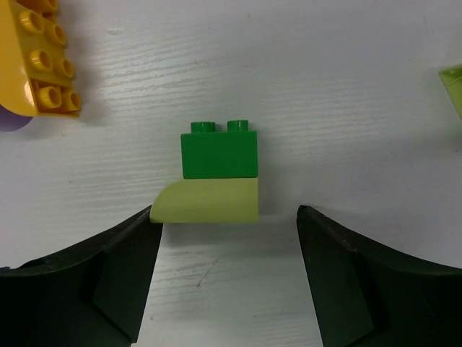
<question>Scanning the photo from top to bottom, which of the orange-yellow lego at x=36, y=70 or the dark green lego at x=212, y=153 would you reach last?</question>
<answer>The dark green lego.</answer>
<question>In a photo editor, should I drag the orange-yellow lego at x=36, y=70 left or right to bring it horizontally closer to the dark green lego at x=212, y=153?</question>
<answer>Right.</answer>
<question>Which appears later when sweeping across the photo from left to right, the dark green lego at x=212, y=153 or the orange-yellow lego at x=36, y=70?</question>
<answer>The dark green lego.</answer>
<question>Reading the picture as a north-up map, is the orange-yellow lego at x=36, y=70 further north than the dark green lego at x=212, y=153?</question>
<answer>Yes.</answer>
